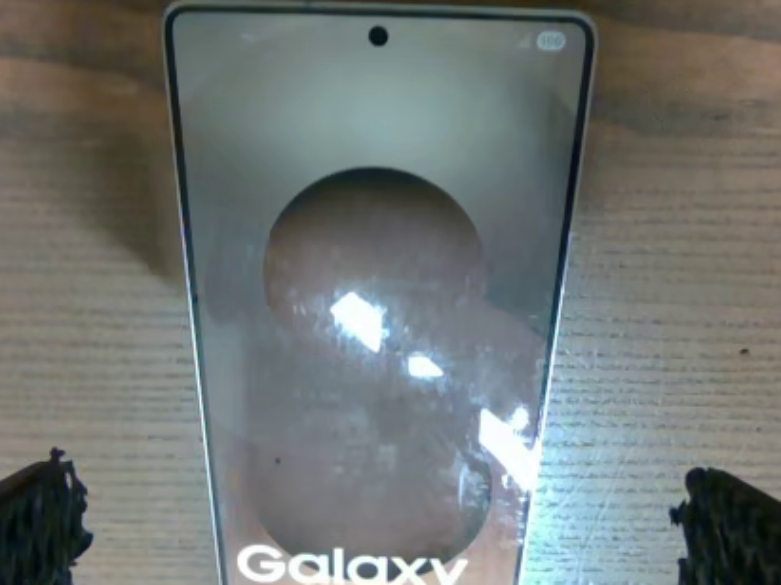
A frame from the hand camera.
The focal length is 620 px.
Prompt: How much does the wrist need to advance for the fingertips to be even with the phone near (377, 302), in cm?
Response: 4

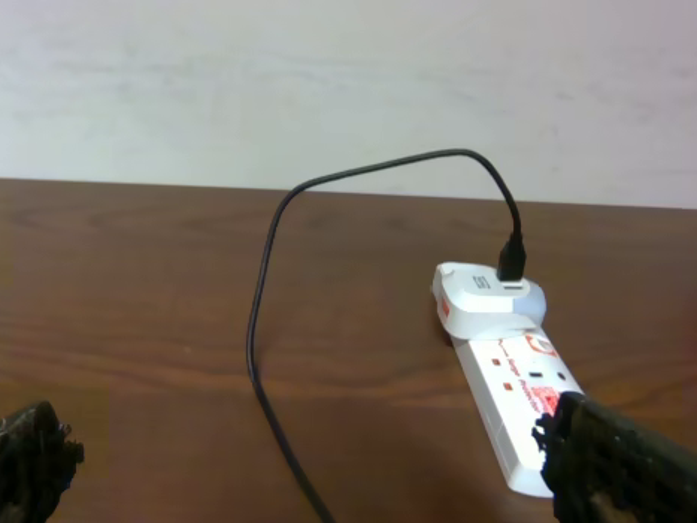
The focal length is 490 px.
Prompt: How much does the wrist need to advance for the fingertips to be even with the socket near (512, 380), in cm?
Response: 17

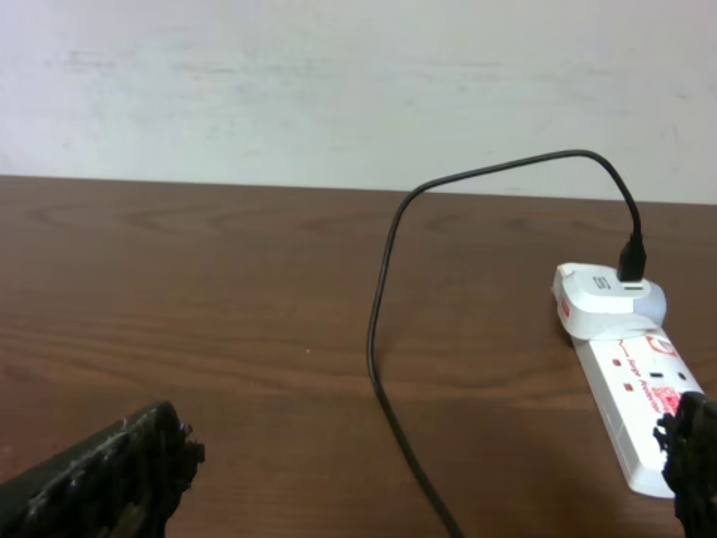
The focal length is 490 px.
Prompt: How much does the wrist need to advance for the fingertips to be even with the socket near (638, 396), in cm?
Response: 16

